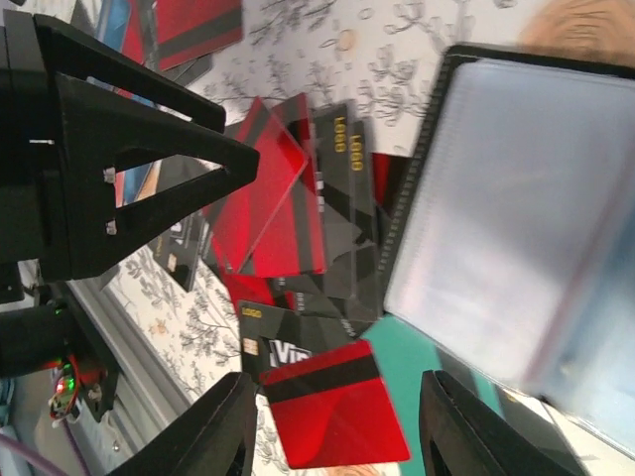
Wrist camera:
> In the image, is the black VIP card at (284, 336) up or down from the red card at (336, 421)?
Up
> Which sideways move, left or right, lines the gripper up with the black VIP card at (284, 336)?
Left
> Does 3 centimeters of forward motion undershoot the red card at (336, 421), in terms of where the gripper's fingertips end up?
Yes
